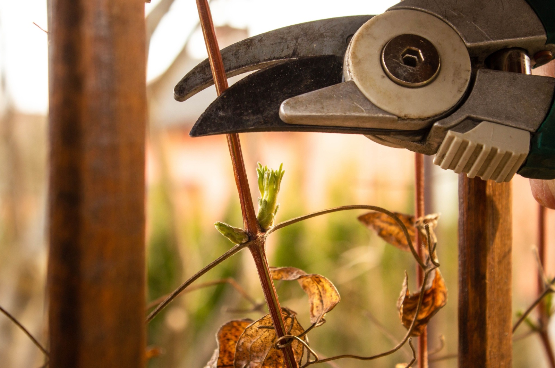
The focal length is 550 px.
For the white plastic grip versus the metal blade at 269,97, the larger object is the metal blade.
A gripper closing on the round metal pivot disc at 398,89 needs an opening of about 3 centimetres.
